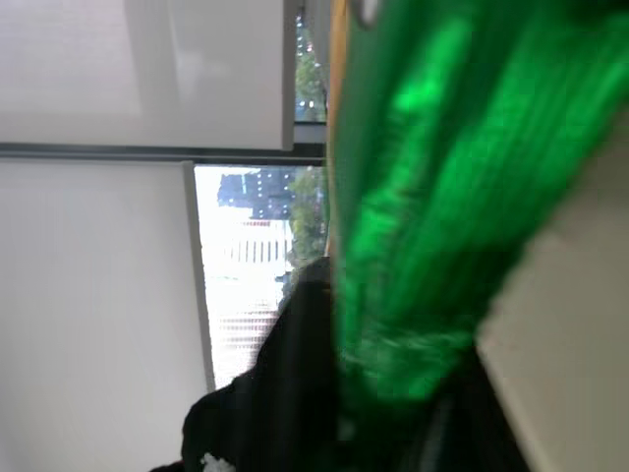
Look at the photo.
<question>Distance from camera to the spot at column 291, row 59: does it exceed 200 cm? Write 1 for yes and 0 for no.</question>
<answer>0</answer>
